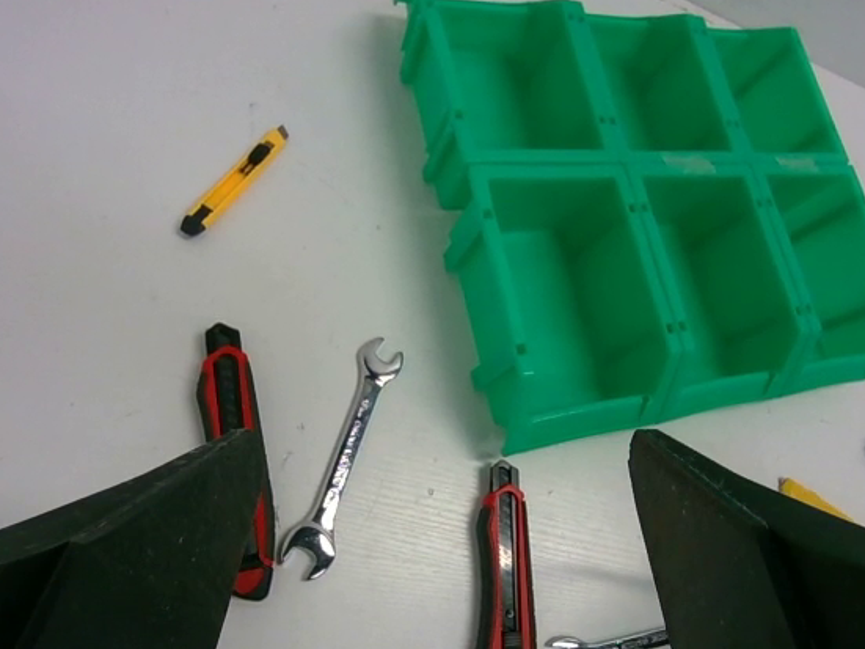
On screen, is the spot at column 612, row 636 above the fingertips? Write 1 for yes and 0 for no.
0

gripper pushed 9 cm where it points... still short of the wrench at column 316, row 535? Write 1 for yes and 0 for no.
0

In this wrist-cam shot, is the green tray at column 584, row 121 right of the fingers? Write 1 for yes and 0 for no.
1

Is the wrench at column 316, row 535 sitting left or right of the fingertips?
left

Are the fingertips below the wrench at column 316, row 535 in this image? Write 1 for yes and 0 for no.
0

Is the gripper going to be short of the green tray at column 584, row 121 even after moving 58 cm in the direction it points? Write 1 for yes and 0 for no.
0

